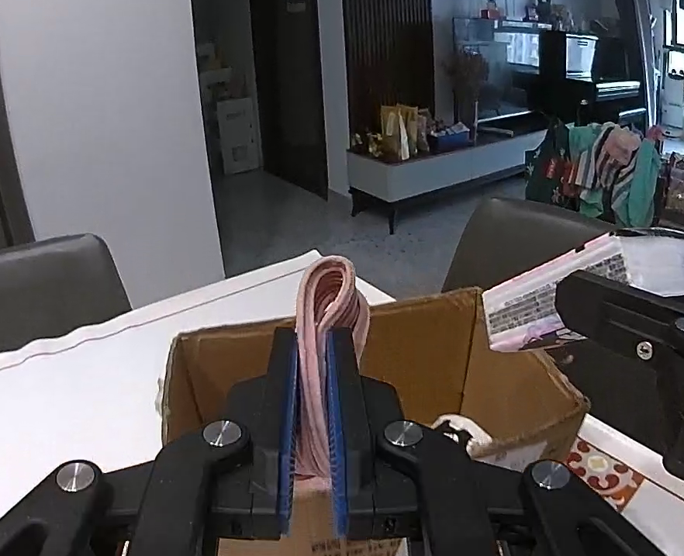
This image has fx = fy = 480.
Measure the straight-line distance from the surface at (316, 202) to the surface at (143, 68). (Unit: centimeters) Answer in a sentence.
That's roughly 190 centimeters.
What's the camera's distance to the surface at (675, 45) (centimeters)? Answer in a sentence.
I'd estimate 379 centimeters.
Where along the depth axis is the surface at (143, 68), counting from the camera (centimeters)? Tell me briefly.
Around 118 centimeters.
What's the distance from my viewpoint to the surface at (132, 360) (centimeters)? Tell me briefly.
Close to 52 centimeters.
